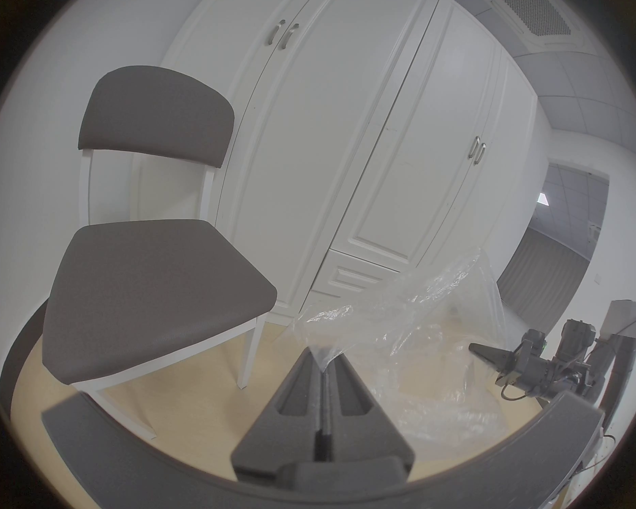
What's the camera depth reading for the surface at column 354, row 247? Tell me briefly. Estimated at 62.8cm.
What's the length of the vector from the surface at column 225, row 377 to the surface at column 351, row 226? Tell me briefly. My estimate is 68.0cm.
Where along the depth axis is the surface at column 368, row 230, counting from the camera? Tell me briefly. I'd say 60.5cm.
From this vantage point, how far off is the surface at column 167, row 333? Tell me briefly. I'd say 16.0cm.
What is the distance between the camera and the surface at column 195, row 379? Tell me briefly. Depth: 42.0cm.
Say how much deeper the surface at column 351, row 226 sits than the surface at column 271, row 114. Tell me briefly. by 17.8cm
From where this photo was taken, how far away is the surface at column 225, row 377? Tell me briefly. The depth is 47.6cm.
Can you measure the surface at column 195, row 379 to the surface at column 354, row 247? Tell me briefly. Just about 71.5cm.
